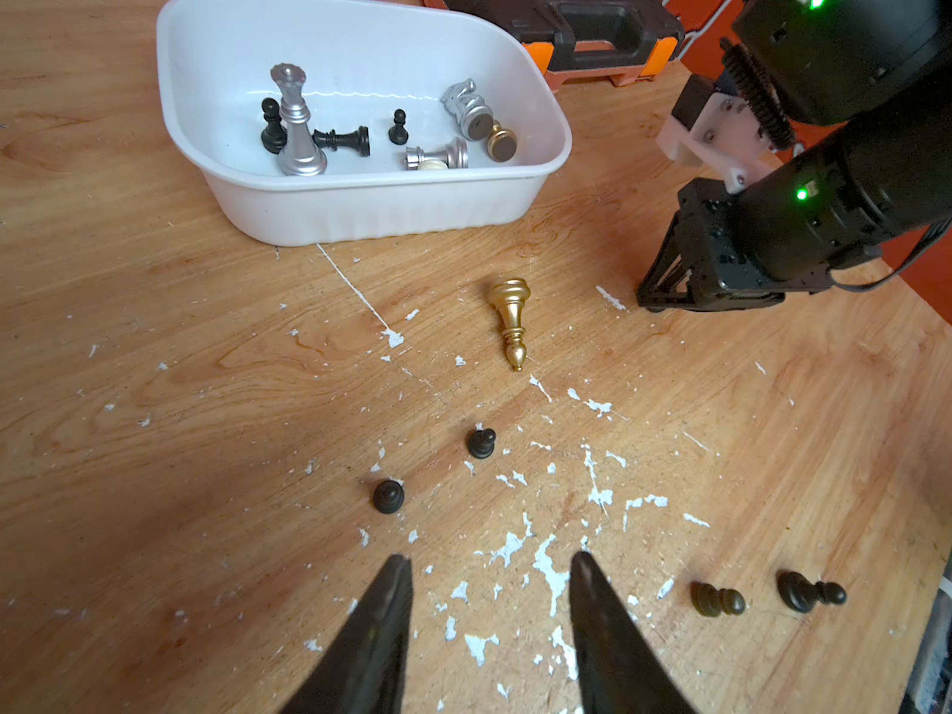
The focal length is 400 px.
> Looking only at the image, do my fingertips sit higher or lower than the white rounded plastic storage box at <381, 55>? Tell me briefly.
In the image, the fingertips appear lower than the white rounded plastic storage box at <381, 55>.
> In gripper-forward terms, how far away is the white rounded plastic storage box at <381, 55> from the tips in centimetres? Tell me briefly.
31.6 cm ahead.
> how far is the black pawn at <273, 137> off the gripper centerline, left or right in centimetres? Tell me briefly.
Looks like 15.1 cm left.
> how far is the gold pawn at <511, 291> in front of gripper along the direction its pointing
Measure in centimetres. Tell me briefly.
Estimated 18.8 cm.
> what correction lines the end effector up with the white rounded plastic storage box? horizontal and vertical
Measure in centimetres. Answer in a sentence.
The move is 8.5 cm left and 13.6 cm up.
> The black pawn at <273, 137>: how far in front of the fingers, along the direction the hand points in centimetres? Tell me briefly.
25.0 cm from the fingertips.
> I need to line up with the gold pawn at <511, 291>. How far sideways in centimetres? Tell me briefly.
Close to 1.5 cm right.
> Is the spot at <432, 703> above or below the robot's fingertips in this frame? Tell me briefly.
In the frame, the spot at <432, 703> is below the robot's fingertips.
